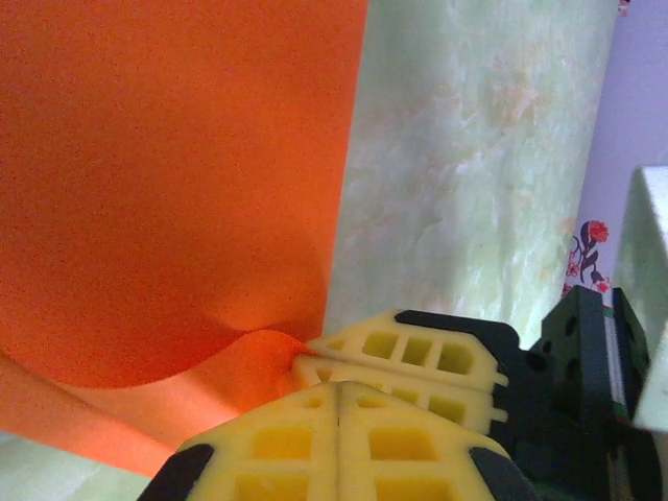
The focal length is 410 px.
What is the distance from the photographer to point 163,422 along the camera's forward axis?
0.108 m

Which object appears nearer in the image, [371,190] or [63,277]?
[63,277]

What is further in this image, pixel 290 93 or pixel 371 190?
pixel 371 190

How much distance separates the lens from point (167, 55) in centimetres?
9.0

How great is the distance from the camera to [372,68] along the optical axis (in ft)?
0.480

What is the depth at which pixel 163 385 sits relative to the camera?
105 mm

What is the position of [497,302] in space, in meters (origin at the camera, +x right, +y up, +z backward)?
(0.130, -0.041, -0.324)

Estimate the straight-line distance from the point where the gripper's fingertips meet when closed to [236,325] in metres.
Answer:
0.040

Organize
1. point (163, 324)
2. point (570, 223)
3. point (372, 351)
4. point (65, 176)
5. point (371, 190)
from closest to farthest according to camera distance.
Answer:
point (65, 176) < point (163, 324) < point (372, 351) < point (371, 190) < point (570, 223)

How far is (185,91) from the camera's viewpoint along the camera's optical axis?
0.095m

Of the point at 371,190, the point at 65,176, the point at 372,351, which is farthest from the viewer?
the point at 371,190

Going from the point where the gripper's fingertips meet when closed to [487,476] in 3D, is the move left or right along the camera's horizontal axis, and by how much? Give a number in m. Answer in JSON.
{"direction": "right", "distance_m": 0.020}

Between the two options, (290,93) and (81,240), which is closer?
(81,240)

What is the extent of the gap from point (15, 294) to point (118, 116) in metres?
0.040

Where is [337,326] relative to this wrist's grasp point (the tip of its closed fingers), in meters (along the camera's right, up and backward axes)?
(0.000, 0.000, -0.065)

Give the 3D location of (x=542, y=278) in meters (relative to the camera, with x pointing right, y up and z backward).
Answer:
(0.222, -0.030, -0.435)

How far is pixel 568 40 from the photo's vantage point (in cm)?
33.9

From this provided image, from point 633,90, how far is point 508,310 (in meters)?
0.377

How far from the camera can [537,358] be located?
0.123 metres

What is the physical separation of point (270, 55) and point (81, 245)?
2.68 inches

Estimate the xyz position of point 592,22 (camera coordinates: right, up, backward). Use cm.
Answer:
(25.0, 22.0, -39.3)

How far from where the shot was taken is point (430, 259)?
21.4cm

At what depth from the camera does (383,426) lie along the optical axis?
71 millimetres

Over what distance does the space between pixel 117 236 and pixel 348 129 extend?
8.3 centimetres

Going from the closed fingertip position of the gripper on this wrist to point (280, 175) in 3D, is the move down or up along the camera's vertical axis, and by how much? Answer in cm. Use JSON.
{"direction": "up", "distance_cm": 5.2}

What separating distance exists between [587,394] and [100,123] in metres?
0.134

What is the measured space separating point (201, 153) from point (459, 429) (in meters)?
0.083
